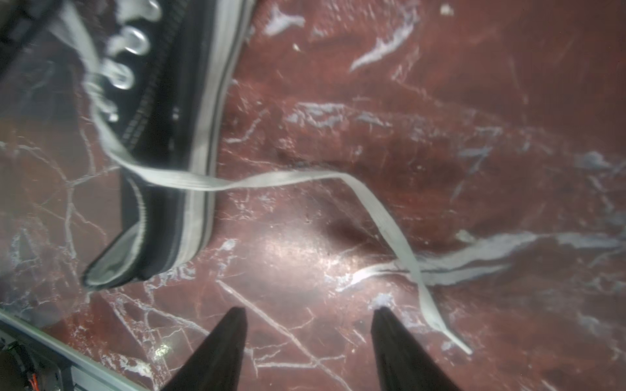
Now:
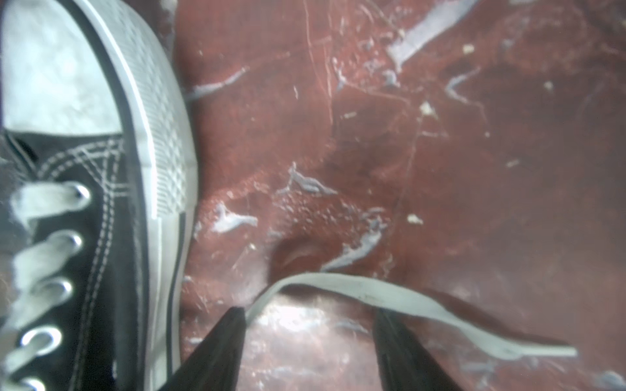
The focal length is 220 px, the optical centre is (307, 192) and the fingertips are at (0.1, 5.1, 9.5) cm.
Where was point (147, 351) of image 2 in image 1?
[195, 129]
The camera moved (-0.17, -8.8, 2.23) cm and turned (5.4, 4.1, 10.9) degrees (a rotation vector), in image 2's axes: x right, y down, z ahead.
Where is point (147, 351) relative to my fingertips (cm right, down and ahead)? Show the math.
Match in image 1: (195, 129)
Lens distortion: small, but non-square pixels can throw off triangulation
Depth by eye ≈ 10.7 cm
Right of the camera ≈ -7.8 cm
Down from the camera ≈ 7.2 cm
Offset = (right, down, depth) − fingertips = (-7.8, 7.2, 10.7) − (0.1, 5.1, 9.5) = (-7.9, 2.1, 1.2) cm
Between the fingers? no
